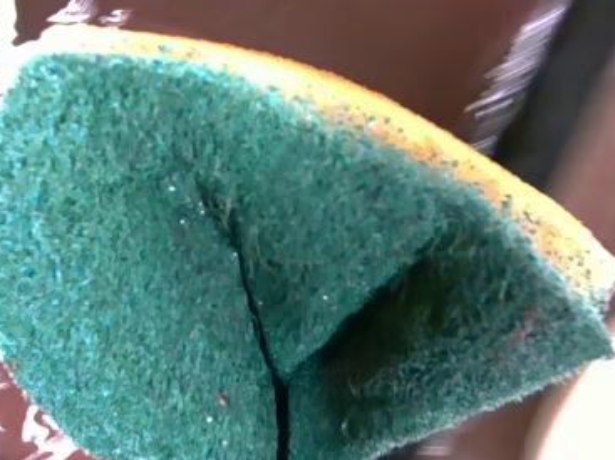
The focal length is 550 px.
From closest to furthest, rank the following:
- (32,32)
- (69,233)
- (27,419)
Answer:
(69,233) → (32,32) → (27,419)

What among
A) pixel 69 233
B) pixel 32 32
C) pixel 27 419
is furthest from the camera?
pixel 27 419

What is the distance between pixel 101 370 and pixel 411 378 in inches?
1.48

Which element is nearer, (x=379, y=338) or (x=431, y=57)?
(x=379, y=338)

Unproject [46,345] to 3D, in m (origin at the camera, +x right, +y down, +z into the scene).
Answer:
(-0.032, 0.014, 0.063)

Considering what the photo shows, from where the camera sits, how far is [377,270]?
6.8 cm

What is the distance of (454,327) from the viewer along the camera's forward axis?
6.4cm

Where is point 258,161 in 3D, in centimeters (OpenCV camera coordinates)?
(-0.6, -0.8, 6.3)

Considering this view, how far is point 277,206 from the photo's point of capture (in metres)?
0.065

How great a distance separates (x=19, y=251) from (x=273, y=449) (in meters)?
0.039

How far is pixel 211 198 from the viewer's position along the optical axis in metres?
0.064

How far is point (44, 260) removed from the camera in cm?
6.1

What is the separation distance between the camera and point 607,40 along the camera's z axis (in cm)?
18.8

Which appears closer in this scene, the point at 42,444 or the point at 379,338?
the point at 379,338

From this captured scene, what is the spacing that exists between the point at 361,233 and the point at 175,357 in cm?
2.7

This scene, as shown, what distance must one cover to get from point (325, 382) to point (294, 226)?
21 mm

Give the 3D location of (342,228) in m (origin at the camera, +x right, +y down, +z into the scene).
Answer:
(0.004, 0.000, 0.066)

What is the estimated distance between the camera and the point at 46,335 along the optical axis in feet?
0.207

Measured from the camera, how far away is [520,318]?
6.2cm

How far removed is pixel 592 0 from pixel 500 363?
0.533 ft

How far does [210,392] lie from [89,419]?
1.6 centimetres

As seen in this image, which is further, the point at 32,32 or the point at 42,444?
the point at 42,444

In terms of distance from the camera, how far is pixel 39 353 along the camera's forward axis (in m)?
0.064
